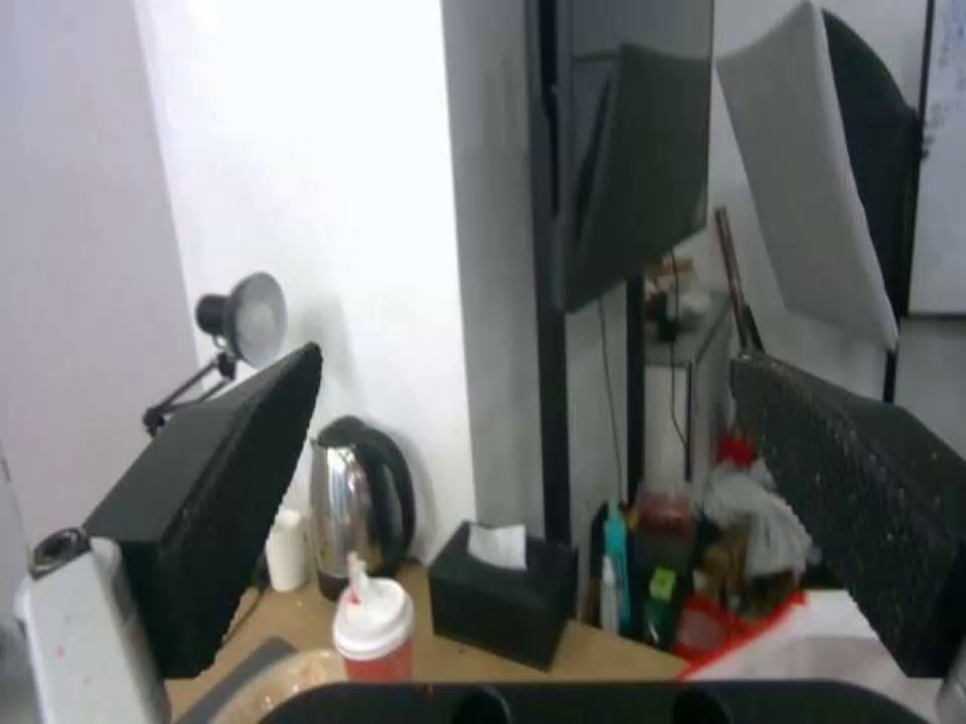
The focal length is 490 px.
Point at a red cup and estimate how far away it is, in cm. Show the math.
Location: (373, 616)
Endpoints: (333, 629), (412, 629)
Size in pixels = 412 - 333 = 79 px
Actual size ~ 8.6 cm
Depth = focal length * actual size / size in pixels = 490 * 8.6 / 79 = 53.3 cm
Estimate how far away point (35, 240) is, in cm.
101.4
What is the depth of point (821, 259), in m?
1.428
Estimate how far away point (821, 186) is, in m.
1.282
